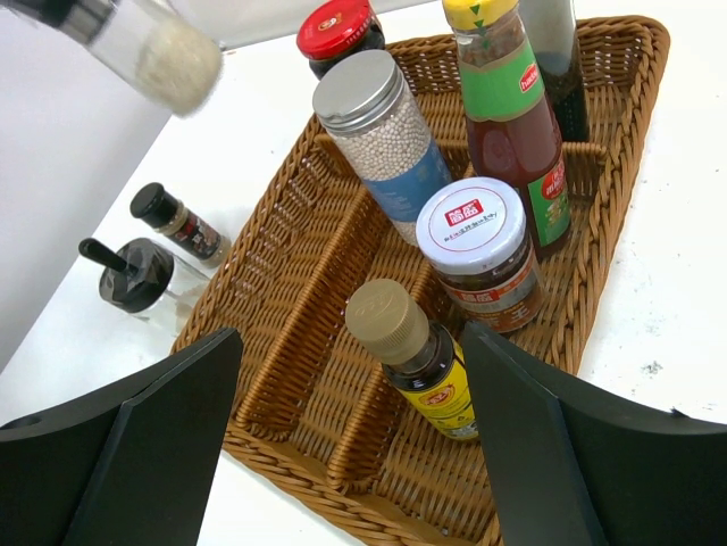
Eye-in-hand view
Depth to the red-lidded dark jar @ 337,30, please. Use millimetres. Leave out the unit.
343
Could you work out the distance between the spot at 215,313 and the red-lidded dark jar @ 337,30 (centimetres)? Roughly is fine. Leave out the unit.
25
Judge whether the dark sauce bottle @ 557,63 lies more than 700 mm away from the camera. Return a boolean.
False
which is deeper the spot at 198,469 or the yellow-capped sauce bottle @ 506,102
yellow-capped sauce bottle @ 506,102
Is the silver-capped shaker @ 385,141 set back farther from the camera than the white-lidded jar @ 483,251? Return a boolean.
True
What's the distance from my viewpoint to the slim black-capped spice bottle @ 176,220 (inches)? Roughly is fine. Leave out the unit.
17
